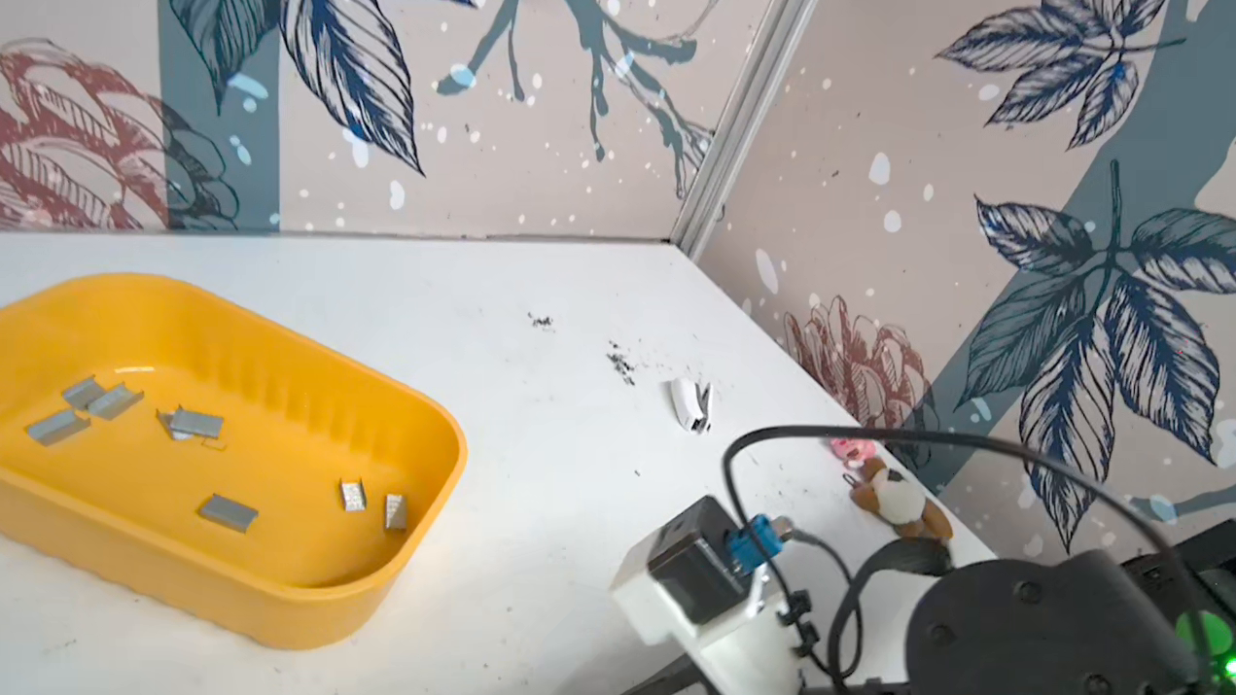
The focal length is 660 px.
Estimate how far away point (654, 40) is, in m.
0.777
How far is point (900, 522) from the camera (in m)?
0.670
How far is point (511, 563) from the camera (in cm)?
44.9
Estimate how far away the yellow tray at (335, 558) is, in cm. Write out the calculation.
Physical span ~ 17.0 cm
Opposite edges: (108, 579), (229, 303)
Apparent span = sqrt((229 - 108)**2 + (579 - 303)**2) = 301 px
Depth = focal length * physical span / apparent span = 660 * 17.0 / 301 = 37.3 cm
